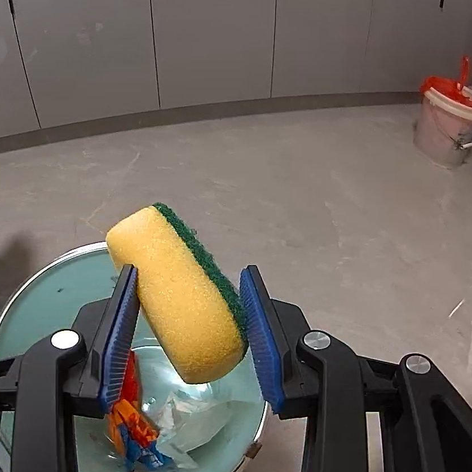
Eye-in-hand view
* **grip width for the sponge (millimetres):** 30
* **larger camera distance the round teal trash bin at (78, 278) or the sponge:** round teal trash bin
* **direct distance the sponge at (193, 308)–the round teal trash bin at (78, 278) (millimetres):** 219
